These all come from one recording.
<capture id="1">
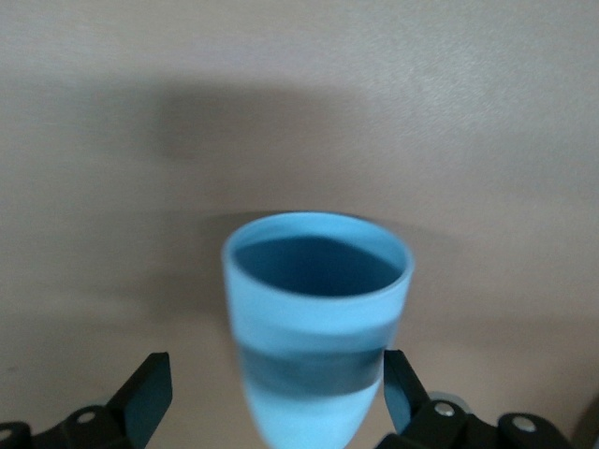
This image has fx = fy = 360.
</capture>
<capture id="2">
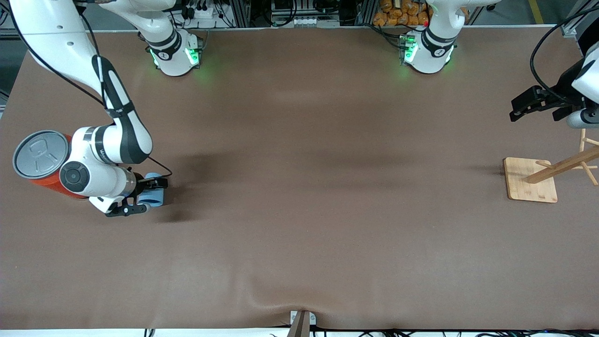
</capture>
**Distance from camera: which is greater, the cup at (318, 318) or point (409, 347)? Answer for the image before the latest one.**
point (409, 347)

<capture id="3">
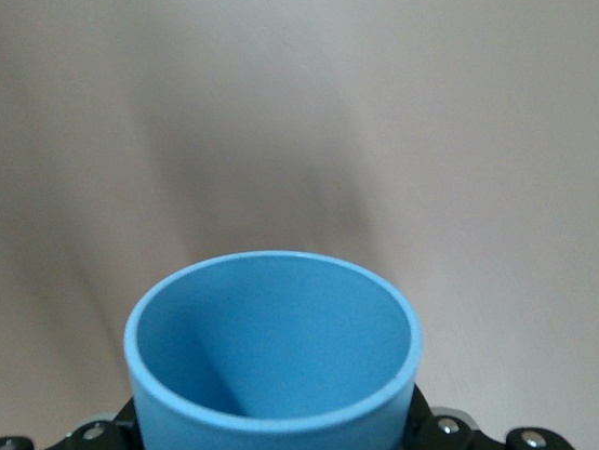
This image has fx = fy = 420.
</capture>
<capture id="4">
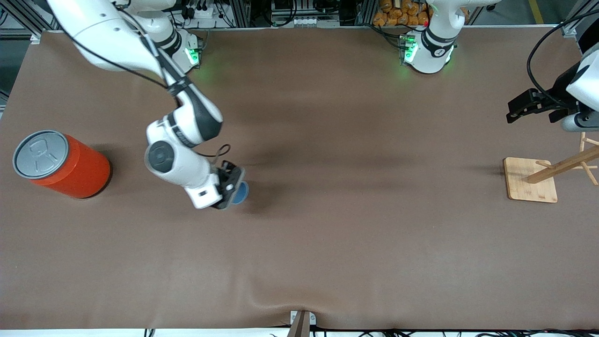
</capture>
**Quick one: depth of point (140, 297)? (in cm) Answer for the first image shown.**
19.7

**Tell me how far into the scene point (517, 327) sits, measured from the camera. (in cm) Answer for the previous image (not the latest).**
23.3

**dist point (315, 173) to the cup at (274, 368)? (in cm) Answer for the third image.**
13.4

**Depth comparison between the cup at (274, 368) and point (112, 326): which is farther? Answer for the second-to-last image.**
point (112, 326)

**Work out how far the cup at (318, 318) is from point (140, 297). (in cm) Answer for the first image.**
11.4

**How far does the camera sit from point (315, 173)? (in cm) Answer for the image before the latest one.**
25.4

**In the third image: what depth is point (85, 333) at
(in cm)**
27.3

